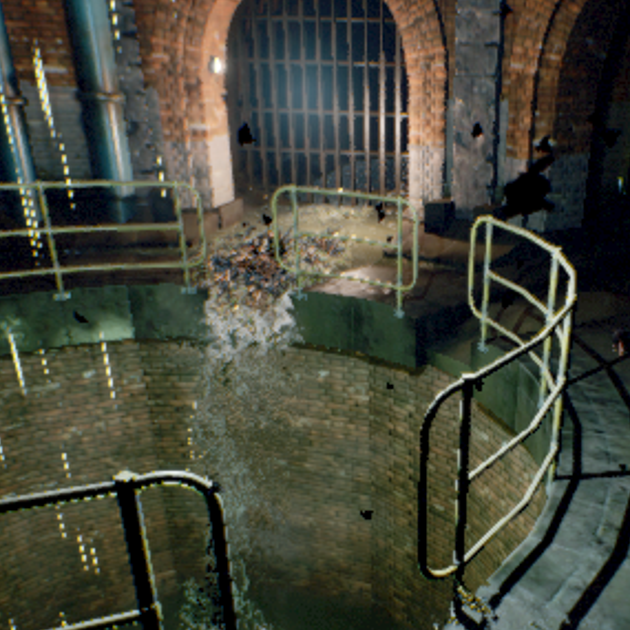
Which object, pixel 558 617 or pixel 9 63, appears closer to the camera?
pixel 558 617

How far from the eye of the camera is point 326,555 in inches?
414

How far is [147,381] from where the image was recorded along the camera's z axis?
10169 mm

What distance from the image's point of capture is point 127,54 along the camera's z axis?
1181 cm

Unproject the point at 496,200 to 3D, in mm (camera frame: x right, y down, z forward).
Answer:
(2834, -1726, 10907)

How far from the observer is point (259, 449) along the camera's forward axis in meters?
10.4

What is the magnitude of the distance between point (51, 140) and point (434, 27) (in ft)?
19.7

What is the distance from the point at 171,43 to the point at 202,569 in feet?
26.2

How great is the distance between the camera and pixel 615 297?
9.19 meters

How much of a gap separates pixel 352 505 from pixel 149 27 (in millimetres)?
7731

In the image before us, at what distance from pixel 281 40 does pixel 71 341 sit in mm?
10792

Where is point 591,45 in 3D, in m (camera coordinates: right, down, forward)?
(3.88, -3.70, 9.92)

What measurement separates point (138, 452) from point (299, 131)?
11.9m

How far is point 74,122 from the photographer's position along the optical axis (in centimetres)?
1213

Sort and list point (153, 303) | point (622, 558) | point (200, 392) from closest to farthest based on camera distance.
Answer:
1. point (622, 558)
2. point (153, 303)
3. point (200, 392)

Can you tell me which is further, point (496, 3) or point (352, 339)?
point (496, 3)

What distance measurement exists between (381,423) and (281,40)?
11.4 metres

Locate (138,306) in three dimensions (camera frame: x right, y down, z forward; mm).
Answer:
(-2121, -32, 9527)

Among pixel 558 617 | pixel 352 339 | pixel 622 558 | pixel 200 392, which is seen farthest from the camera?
pixel 200 392

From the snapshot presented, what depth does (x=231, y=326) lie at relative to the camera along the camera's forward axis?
9770 millimetres

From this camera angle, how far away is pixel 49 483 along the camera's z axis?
10.1m

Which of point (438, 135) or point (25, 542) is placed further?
point (438, 135)

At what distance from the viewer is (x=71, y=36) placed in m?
11.8
